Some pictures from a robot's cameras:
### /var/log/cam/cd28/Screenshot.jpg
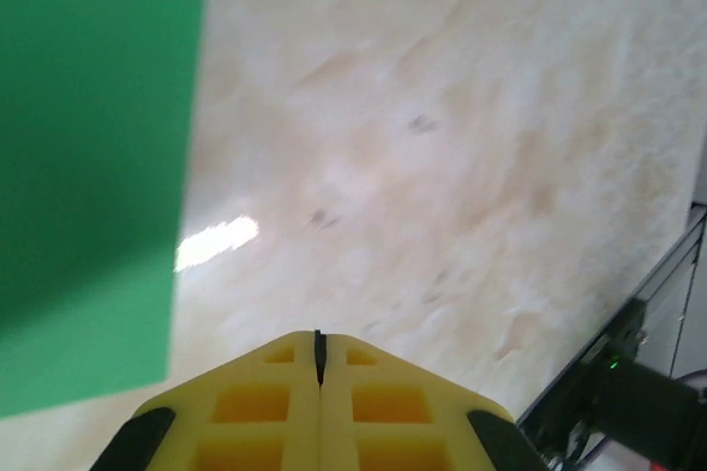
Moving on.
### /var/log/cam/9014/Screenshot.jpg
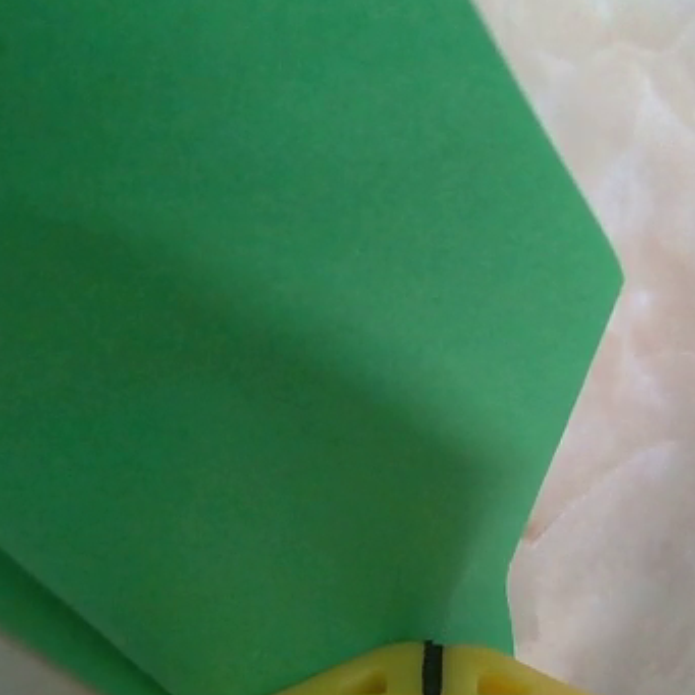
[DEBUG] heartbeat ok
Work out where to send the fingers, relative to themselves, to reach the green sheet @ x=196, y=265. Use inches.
left by 0.8 inches, up by 2.1 inches, back by 0.3 inches

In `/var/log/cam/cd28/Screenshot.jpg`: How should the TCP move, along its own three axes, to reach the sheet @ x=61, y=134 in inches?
left by 2.1 inches, up by 1.5 inches, forward by 0.9 inches

